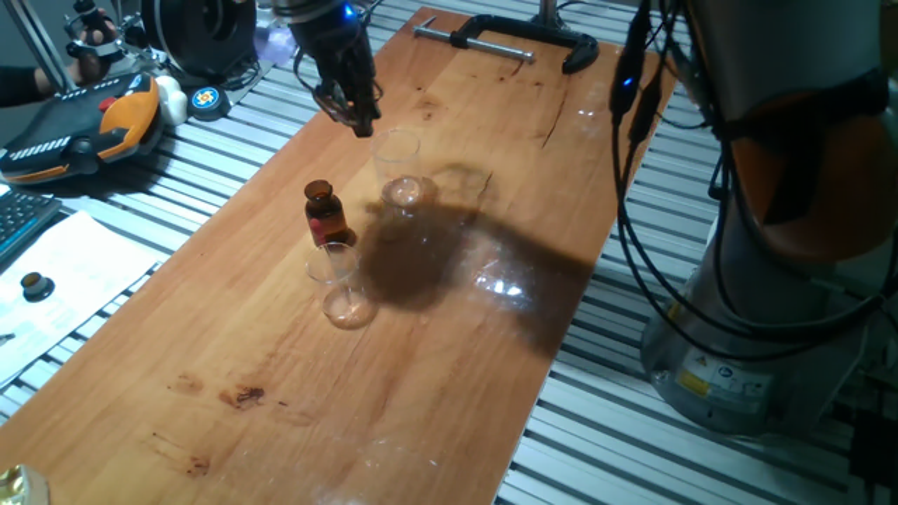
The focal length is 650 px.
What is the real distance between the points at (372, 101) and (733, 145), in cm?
47.2
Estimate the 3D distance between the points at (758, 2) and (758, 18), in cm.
1.2
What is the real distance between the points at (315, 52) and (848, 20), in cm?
51.3
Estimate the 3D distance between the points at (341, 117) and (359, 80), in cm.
7.7
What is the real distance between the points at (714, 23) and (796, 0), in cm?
5.5
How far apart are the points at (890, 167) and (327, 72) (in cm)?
55.2
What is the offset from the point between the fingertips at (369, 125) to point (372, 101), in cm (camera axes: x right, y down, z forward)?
0.4, -2.9, -0.7
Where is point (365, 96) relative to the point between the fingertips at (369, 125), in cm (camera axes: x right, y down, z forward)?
-0.4, -3.6, -1.1
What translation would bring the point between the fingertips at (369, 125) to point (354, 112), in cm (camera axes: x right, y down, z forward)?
-1.2, -0.5, -5.5
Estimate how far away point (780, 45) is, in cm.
44.7
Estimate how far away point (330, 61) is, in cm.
73.1
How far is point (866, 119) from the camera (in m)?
0.444
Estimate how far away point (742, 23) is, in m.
0.454
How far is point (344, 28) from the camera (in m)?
0.713
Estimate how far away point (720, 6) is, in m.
0.458
